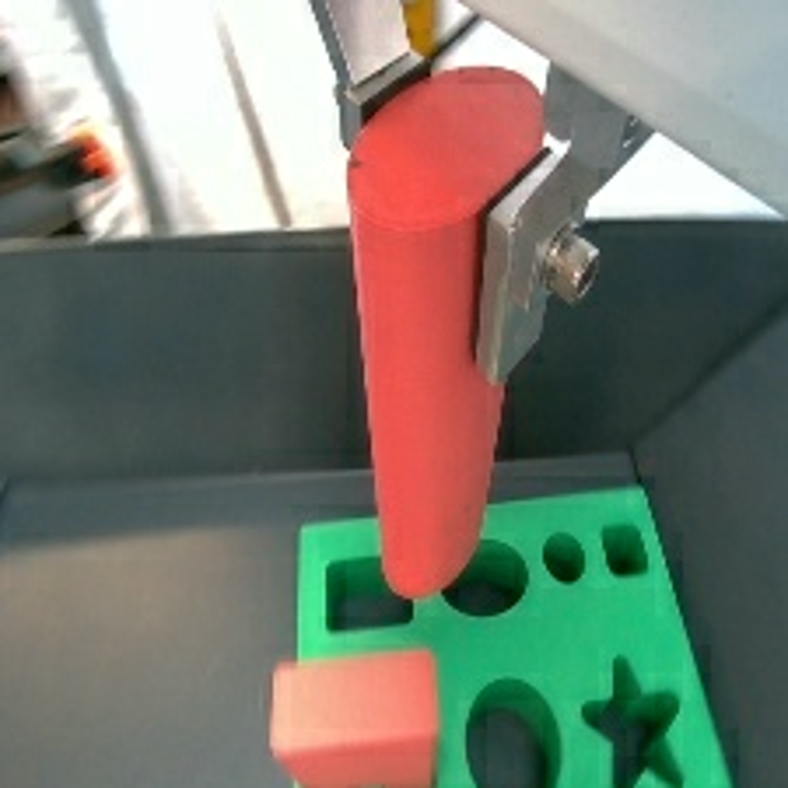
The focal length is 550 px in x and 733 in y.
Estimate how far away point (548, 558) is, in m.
0.371
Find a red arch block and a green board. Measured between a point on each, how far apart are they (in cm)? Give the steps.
Red arch block: pixel (348, 723), depth ≈ 20.7 cm
Green board: pixel (649, 618), depth ≈ 32.9 cm
Gap across the image ≈ 16.6 cm
Depth gap = 32.9 - 20.7 = 12.2 cm
Total distance = √(gap across the image² + depth gap²) = √(16.6² + 12.2²) = 20.6 cm
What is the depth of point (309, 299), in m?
0.361
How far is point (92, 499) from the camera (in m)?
0.418
